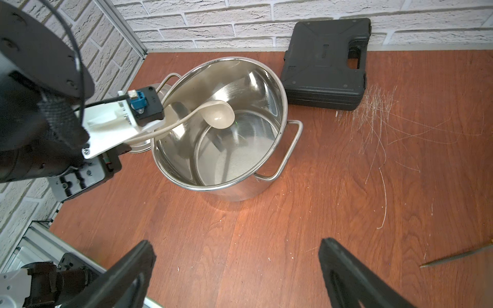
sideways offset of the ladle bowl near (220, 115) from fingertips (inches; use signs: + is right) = -2.0
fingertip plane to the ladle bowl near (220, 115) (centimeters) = 39.1
